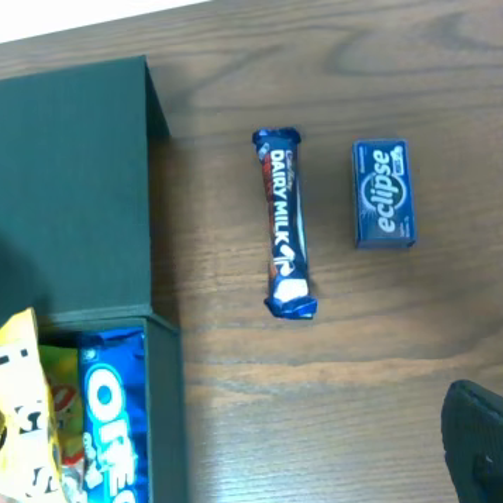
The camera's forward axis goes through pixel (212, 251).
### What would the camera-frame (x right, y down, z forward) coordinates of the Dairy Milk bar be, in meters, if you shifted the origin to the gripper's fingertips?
[0.051, -0.054, 0.222]

